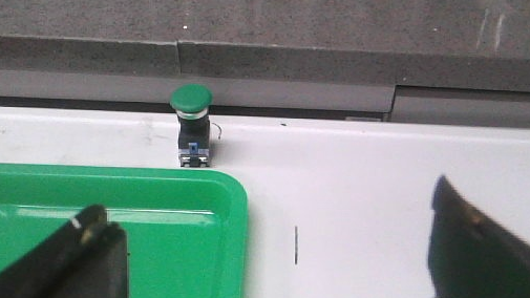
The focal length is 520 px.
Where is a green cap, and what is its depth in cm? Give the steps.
Pixel: (190, 99)
Opposite edges: (170, 98), (211, 98)
Apparent span = 211 − 170 = 41 px
Physical span ≈ 3.8 cm
Depth = focal length × physical span / apparent span = 520 × 3.8 / 41 = 48.2 cm
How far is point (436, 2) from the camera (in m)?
0.60
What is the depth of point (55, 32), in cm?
52.4
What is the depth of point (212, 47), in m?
0.52
